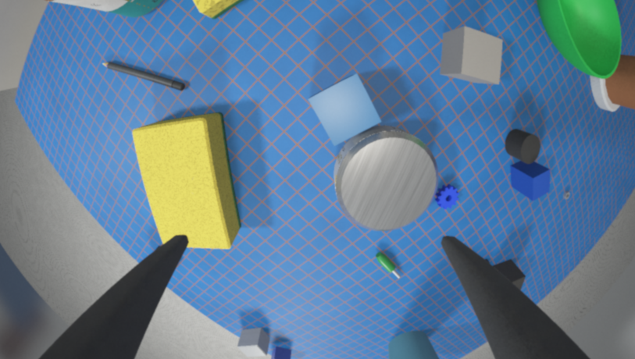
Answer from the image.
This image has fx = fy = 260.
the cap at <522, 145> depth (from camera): 18.6 cm
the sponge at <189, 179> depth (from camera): 18.8 cm
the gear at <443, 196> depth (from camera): 22.5 cm
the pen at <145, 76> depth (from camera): 18.6 cm
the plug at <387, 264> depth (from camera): 25.0 cm
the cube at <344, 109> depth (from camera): 17.0 cm
